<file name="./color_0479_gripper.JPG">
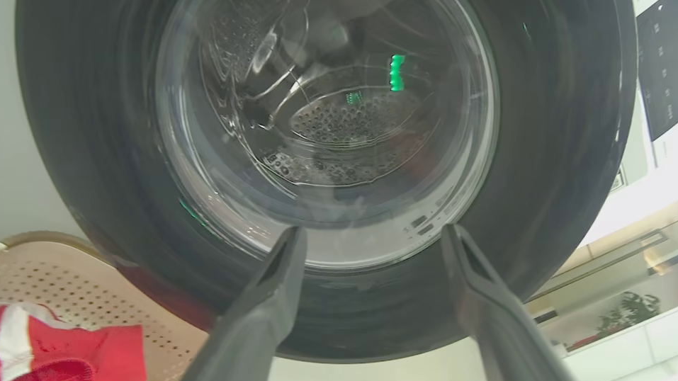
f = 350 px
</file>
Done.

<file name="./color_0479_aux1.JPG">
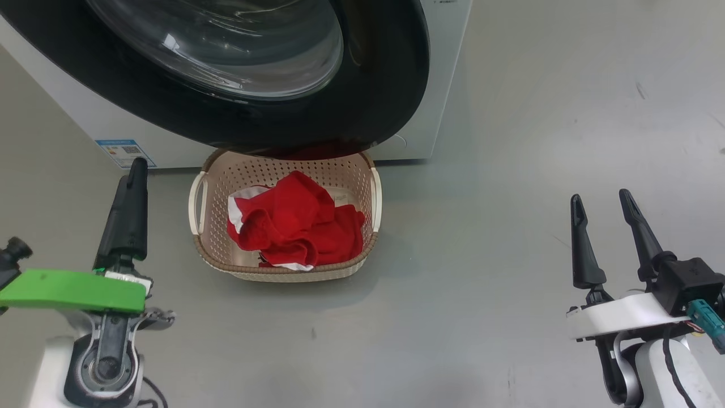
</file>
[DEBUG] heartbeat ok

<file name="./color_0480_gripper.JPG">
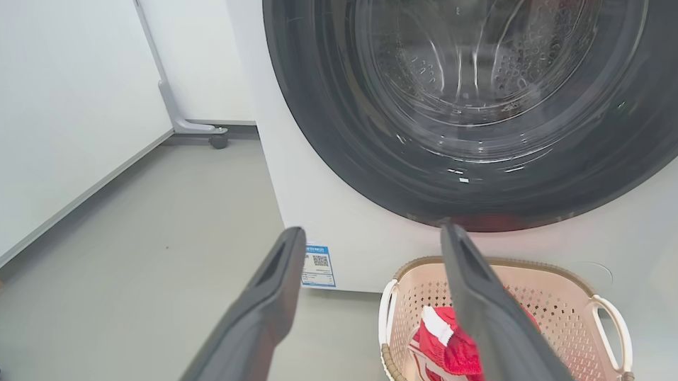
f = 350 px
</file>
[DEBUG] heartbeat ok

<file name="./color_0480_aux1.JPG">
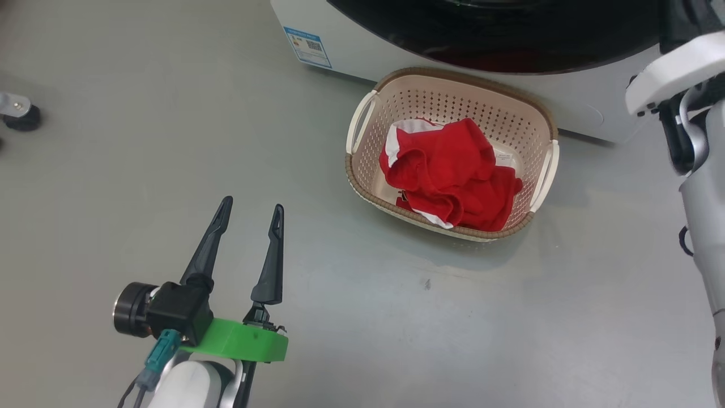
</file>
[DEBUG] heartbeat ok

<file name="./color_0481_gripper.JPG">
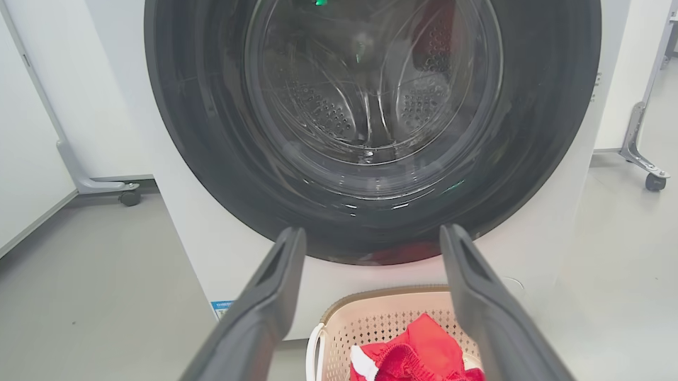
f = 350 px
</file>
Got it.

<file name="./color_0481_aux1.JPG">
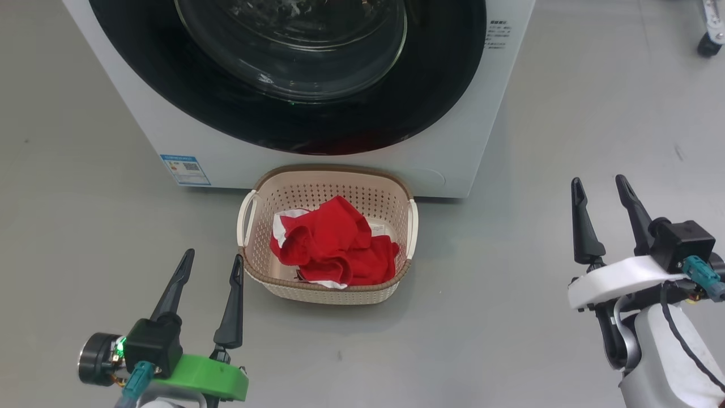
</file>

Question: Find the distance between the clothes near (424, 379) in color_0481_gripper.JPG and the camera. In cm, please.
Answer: 32.9 cm

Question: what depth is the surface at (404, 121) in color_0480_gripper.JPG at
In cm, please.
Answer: 42.5 cm

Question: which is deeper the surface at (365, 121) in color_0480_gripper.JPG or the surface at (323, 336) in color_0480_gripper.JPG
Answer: the surface at (323, 336) in color_0480_gripper.JPG

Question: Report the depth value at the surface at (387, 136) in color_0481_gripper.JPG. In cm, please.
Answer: 44.8 cm

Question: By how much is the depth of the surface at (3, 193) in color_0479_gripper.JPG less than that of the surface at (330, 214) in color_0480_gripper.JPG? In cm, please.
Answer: 17.6 cm

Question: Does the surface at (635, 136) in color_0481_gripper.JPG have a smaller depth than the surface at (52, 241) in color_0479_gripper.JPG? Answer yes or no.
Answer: no

